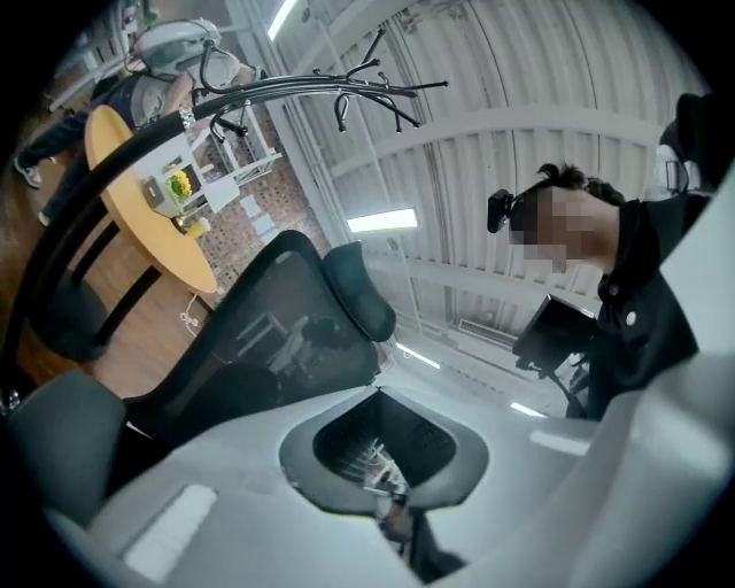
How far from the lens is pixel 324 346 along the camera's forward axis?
410 millimetres

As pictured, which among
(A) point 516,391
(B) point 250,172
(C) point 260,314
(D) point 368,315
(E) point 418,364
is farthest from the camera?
(E) point 418,364

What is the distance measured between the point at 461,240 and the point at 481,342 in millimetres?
1352

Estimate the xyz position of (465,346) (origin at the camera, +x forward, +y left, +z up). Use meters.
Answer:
(2.316, -1.388, -0.732)

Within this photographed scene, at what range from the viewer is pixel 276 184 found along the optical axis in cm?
193.1

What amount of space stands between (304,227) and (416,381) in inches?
151.02

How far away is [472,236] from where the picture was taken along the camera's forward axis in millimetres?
1650

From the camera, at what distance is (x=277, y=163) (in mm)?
1848

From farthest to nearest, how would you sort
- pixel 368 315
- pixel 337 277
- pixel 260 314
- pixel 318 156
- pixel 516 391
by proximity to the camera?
pixel 516 391 > pixel 318 156 > pixel 368 315 > pixel 337 277 > pixel 260 314

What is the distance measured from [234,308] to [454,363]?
347.5 centimetres

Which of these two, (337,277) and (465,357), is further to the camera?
(465,357)

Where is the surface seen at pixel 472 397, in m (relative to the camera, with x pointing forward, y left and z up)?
(2.888, -2.024, -2.028)

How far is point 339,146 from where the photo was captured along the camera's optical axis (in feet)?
5.944

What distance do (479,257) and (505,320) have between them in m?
0.932

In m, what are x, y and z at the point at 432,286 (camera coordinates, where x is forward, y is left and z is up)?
(2.458, -0.898, 0.145)

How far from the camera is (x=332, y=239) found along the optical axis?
2.637m

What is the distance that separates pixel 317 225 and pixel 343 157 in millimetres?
1038

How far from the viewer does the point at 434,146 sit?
1.305 m

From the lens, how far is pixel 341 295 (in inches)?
17.43

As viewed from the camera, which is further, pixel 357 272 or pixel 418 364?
pixel 418 364

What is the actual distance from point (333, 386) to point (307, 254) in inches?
13.61

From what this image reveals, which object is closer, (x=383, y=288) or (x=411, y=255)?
(x=411, y=255)

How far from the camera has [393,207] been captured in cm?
206.7
